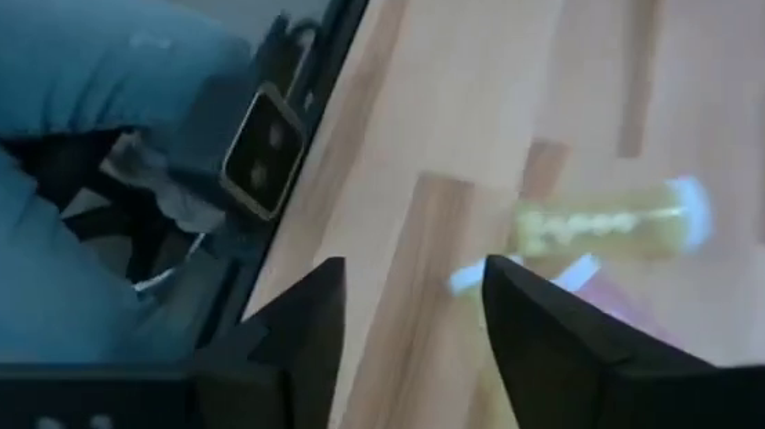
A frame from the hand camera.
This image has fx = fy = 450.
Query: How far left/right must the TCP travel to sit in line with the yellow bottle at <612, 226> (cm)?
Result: Right 8.3 cm.
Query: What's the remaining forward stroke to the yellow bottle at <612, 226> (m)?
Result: 0.065 m.
